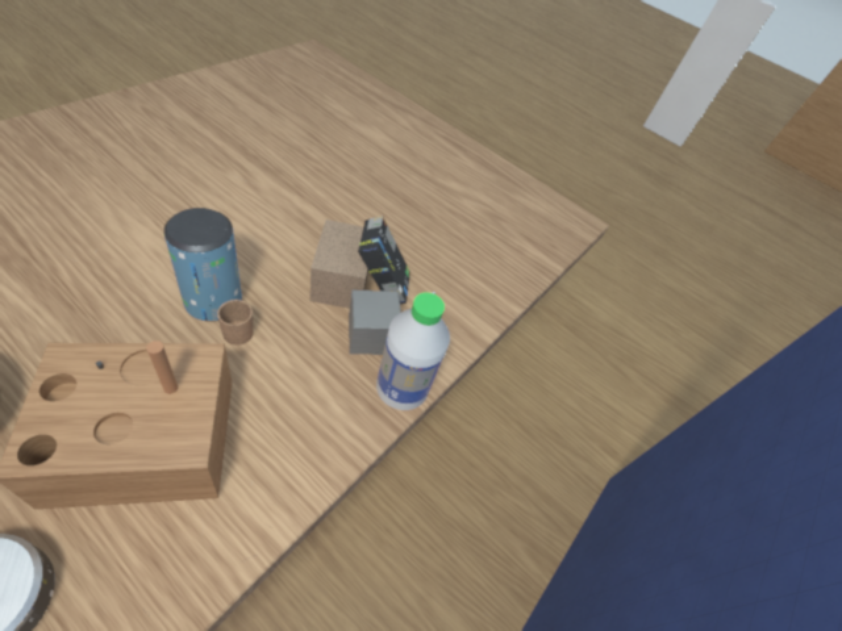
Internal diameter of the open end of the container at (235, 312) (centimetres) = 3
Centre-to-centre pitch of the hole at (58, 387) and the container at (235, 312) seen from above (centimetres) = 17
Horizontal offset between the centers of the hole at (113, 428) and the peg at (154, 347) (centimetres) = 5
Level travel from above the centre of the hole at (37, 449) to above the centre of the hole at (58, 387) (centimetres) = 6
